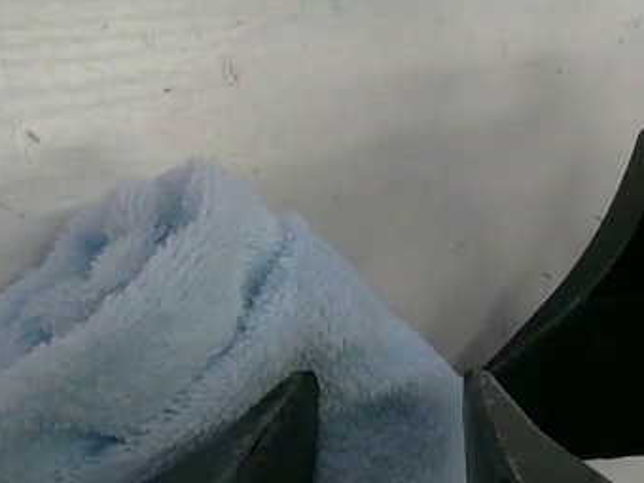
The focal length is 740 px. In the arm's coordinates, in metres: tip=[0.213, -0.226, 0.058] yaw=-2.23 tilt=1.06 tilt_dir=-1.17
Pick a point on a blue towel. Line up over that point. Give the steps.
Blue towel: at (177, 298)
Where the gripper would land: (386, 383)
Gap right in the image ≈ -0.043 m
Gap up in the image ≈ 0.018 m
Image right, in the arm's axes = (cos(yaw), sin(yaw)) = (cos(-2.23), sin(-2.23)) = (-0.612, -0.790)
Image up, in the arm's axes = (-sin(yaw), cos(yaw)) = (0.790, -0.612)
Move = gap right · image right + gap up · image up = -0.043 · (-0.612, -0.790) + 0.018 · (0.790, -0.612) = (0.041, 0.023) m
New position = tip + move = (0.213, -0.226) + (0.041, 0.023) = (0.254, -0.203) m
Length of the move = √(0.041² + 0.023²) = 0.047 m
Already lined up (within 0.02 m)? 0.047 ≥ 0.02, so no
